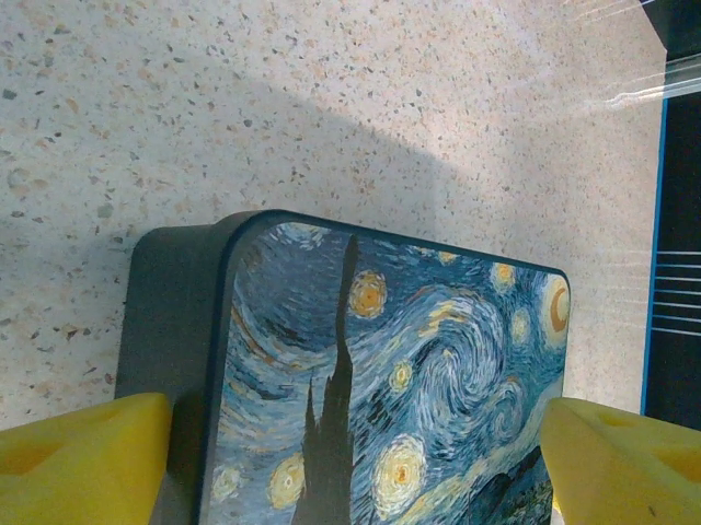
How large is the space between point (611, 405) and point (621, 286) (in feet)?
0.445

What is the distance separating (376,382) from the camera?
0.370 ft

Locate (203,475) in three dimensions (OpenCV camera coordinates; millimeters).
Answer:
(-29, 42, 83)

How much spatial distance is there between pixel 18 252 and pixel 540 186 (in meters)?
0.335

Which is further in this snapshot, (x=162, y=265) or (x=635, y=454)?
(x=162, y=265)

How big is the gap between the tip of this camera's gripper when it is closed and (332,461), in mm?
19

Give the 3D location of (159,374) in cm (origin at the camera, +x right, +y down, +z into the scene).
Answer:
(-4.7, 2.8, 10.4)

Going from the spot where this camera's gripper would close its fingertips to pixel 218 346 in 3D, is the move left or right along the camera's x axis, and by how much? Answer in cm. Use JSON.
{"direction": "left", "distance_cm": 2.7}

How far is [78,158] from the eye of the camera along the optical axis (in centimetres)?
13.0

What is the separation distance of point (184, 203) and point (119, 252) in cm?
2.7

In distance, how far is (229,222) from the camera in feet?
0.299

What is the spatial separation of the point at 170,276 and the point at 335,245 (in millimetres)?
42

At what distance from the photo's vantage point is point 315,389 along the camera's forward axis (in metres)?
0.099

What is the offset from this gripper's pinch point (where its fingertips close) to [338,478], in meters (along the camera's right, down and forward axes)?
(-0.004, 0.020, 0.013)

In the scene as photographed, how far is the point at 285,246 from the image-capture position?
0.092m

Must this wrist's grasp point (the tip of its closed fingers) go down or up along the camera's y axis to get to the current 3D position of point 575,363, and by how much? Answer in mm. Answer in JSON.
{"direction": "down", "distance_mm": 62}

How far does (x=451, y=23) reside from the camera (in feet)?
0.831

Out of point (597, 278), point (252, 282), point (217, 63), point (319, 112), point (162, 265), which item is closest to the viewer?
point (252, 282)

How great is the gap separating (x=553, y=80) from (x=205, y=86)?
306mm

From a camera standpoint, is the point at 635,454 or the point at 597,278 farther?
the point at 597,278

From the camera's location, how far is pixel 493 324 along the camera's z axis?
15.1cm

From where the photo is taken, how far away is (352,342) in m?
0.106

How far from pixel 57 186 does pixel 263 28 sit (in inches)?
3.89

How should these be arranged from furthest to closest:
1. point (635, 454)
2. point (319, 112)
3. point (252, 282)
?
point (319, 112) → point (252, 282) → point (635, 454)

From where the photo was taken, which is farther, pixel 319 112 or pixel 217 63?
pixel 319 112

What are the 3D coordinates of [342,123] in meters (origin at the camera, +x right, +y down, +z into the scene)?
(-0.004, -0.065, 0.199)

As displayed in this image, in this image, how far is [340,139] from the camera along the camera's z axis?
199 millimetres
